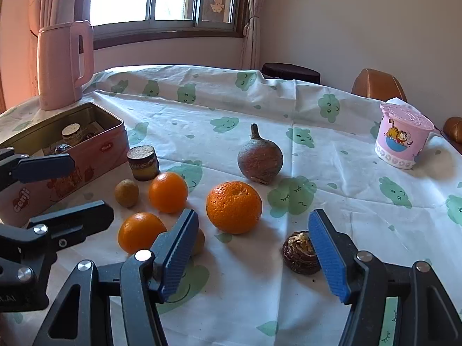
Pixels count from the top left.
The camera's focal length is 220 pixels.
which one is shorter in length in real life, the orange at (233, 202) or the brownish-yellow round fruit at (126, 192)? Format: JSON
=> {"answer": "brownish-yellow round fruit"}
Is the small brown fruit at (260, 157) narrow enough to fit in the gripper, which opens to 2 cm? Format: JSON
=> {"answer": false}
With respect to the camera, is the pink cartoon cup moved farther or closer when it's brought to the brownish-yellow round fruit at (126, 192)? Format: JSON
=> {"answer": "closer"}
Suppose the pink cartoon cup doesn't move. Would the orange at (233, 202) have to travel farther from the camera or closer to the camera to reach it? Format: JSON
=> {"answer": "farther"}
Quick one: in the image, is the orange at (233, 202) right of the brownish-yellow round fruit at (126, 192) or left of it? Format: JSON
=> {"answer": "right"}
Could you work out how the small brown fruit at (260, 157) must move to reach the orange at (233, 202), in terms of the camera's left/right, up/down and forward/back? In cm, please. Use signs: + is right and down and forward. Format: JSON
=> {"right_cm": -2.3, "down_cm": 3.4, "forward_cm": -5.4}
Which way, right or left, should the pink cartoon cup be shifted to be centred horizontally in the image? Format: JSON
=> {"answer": "left"}
